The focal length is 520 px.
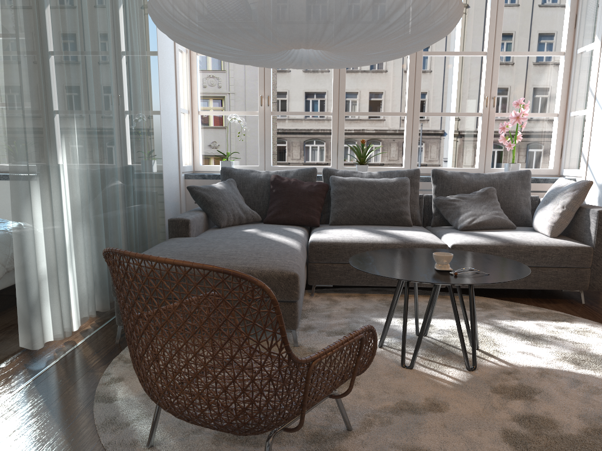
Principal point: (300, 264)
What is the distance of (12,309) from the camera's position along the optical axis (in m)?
2.13

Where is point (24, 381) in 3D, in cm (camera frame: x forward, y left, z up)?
(223, 118, -50)

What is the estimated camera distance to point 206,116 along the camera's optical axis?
61.0 meters

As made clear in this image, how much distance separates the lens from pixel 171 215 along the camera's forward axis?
432 centimetres

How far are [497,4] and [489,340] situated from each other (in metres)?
3.32

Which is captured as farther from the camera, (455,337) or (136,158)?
(136,158)

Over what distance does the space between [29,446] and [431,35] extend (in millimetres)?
2307

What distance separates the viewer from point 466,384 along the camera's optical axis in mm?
2254

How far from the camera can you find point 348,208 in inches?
163

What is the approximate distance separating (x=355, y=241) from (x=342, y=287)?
1.69 feet

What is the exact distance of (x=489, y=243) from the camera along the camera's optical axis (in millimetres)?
3531

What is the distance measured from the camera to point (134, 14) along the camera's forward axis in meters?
3.41

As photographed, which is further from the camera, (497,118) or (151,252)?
(497,118)

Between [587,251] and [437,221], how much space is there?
45.2 inches

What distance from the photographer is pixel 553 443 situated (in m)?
1.80

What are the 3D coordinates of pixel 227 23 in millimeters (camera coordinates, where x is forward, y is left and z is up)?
(2083, 293, 968)

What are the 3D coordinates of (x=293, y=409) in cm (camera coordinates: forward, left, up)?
(144, 2, -40)

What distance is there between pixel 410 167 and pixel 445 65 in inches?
2128

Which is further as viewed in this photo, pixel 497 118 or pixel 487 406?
pixel 497 118

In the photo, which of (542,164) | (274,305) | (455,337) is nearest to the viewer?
(274,305)

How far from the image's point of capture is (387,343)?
8.98 ft

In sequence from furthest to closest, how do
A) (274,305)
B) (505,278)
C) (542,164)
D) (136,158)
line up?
(542,164)
(136,158)
(505,278)
(274,305)

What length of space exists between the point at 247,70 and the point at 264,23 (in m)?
61.0
